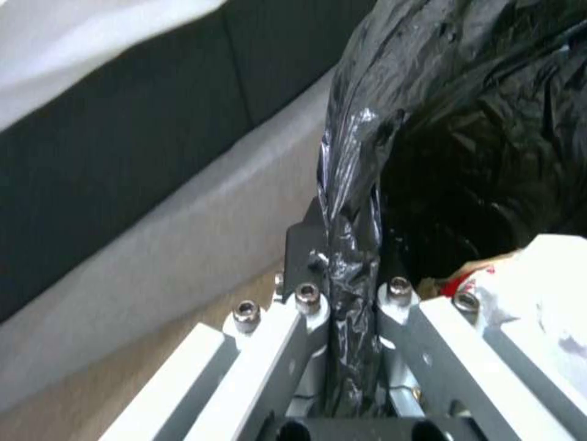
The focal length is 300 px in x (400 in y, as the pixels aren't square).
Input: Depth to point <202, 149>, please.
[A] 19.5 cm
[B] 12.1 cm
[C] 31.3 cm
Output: [C] 31.3 cm
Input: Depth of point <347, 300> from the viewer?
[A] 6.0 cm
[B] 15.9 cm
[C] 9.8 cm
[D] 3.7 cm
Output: [C] 9.8 cm
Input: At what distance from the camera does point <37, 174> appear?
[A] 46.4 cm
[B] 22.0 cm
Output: [B] 22.0 cm
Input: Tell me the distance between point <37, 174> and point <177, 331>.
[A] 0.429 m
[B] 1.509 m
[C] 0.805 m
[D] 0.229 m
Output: [D] 0.229 m
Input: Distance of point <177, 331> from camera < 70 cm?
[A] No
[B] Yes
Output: [B] Yes
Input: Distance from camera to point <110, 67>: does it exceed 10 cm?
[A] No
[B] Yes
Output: [B] Yes
